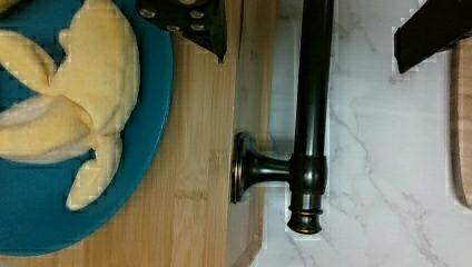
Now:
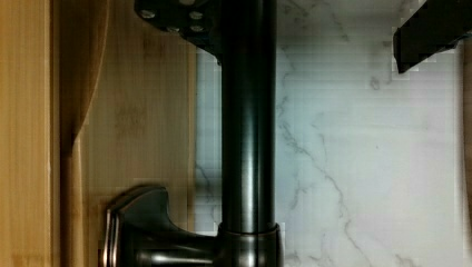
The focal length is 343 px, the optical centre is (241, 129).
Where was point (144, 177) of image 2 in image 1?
[251, 128]
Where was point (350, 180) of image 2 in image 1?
[373, 143]
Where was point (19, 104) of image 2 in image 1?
[219, 77]
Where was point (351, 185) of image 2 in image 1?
[373, 146]
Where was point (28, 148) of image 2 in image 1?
[223, 98]
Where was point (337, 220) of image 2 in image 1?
[363, 169]
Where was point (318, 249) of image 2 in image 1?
[350, 188]
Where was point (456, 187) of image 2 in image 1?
[443, 148]
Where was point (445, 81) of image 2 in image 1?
[437, 81]
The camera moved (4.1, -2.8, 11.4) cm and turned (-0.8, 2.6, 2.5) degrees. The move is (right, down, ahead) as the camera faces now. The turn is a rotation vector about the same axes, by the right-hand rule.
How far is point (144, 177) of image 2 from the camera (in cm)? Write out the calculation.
Same point in image 1: (251, 128)
Lens distortion: small
With the camera's turn undone = (251, 128) rotated by (0.8, -2.6, -2.5) degrees = (235, 123)
Disparity in x = 235 - 144 = 91 px
Pixels from centre = 235 - 241 = -6 px
Depth = (focal length * move right - pixels from centre * move ahead) / disparity = (343 * 4.1 - (-6) * 11.4) / 91 = (1406.3 - (-68.4)) / 91 = 1474.7 / 91 = 16.2 cm
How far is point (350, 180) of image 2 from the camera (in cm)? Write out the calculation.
Same point in image 1: (373, 143)
Lens distortion: small
With the camera's turn undone = (373, 143) rotated by (0.8, -2.6, -2.5) degrees = (356, 133)
Disparity in y = 133 - 180 = -47 px
Pixels from centre = 133 - 129 = 4 px
Depth = (focal length * move down - pixels from centre * move ahead) / disparity = (343 * (-2.8) - 4 * 11.4) / (-47) = (-960.4 - 45.6) / (-47) = -1006 / (-47) = 21.4 cm
